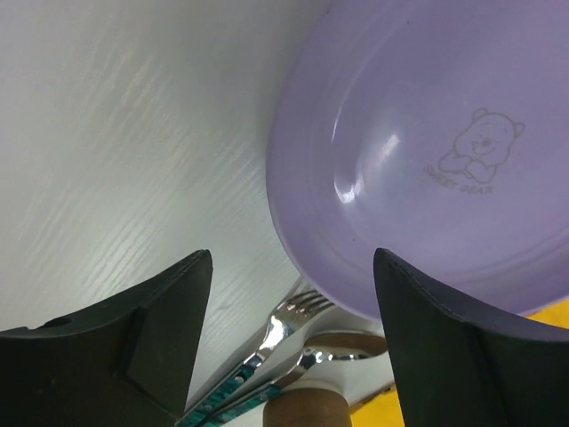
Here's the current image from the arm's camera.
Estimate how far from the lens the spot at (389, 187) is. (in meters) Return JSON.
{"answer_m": 0.177}
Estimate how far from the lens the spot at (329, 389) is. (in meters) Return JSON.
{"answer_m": 0.267}
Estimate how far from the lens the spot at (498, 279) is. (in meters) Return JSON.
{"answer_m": 0.215}
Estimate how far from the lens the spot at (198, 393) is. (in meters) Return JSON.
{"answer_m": 0.268}
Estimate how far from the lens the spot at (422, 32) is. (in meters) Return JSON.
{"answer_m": 0.139}
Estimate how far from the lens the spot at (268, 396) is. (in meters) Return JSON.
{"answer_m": 0.258}
